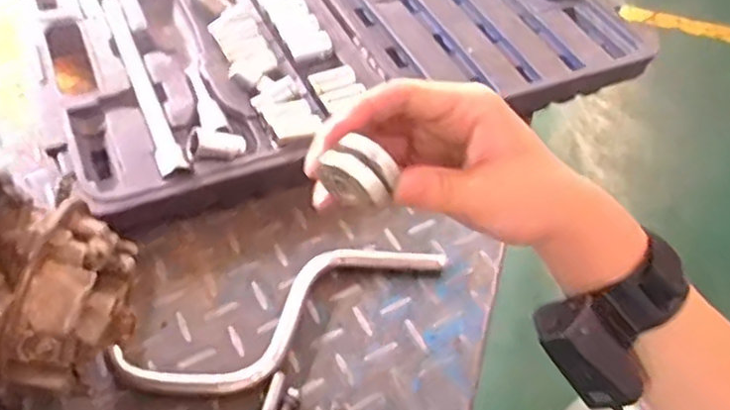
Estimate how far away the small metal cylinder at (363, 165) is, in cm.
30.7
